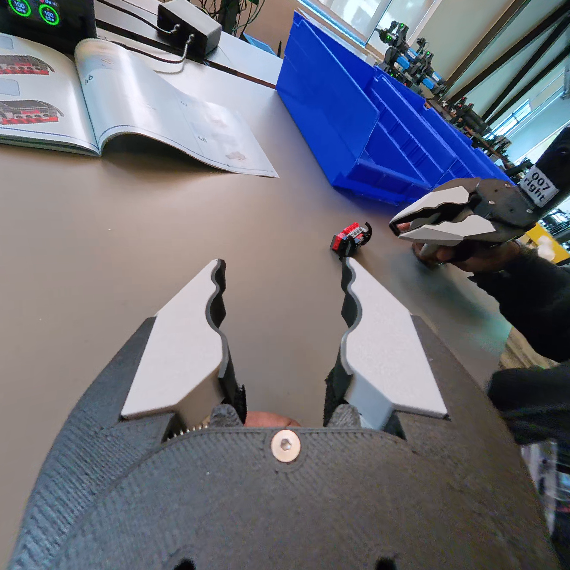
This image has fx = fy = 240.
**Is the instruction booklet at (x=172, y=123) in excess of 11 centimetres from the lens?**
yes

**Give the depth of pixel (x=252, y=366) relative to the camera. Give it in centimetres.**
16 centimetres

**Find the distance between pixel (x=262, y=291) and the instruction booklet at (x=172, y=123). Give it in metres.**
0.18 metres

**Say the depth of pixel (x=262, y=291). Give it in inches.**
8 inches

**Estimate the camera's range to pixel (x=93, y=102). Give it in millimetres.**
194 millimetres

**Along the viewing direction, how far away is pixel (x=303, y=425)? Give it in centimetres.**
16 centimetres

